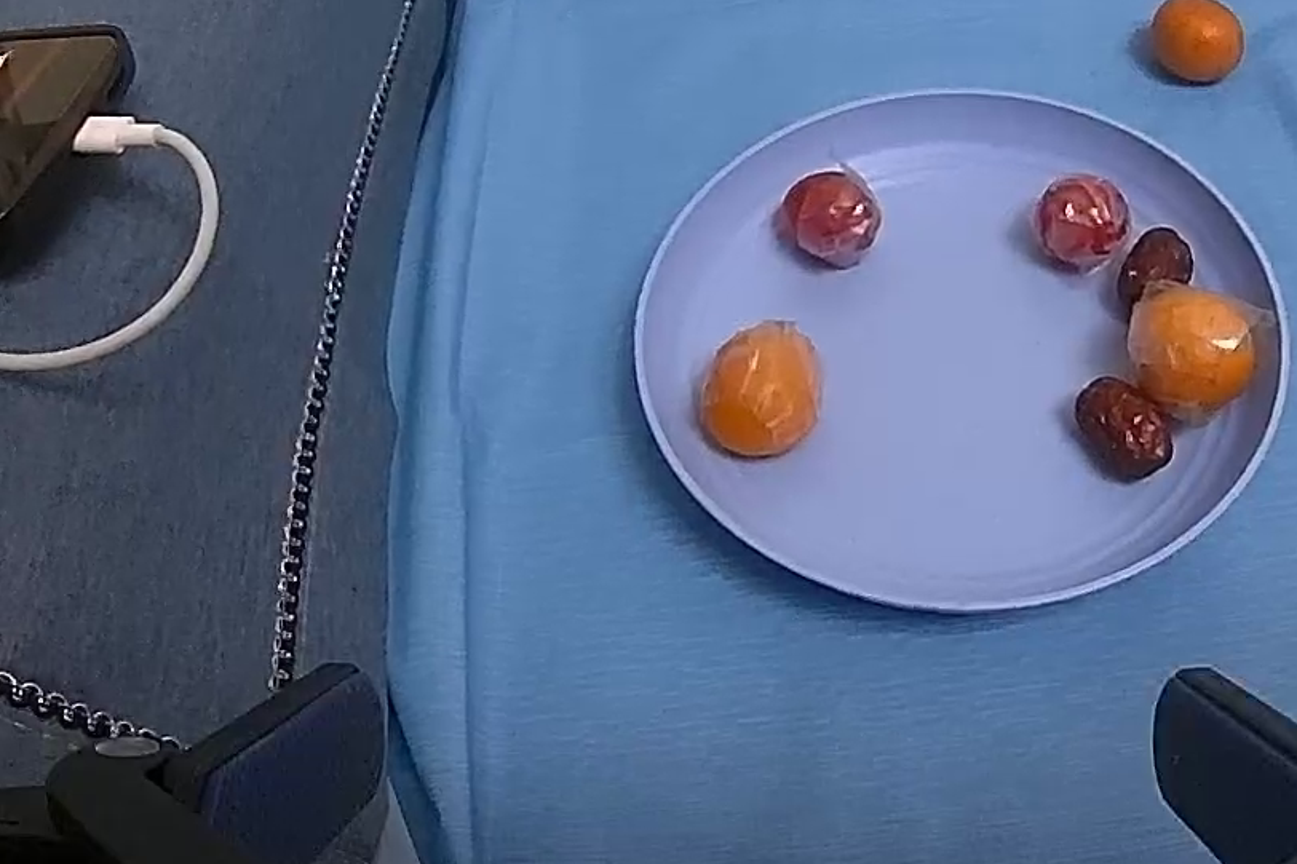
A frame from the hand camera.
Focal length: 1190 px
<question>Suppose the planner flips the frame vertically. Which side, right or left, holds the lilac plate @ (940, 486)?</question>
<answer>right</answer>
<question>To reach the small orange fruit @ (1197, 40) from the image centre, should the gripper move away from or towards the image's left edge?</question>
<answer>away from</answer>
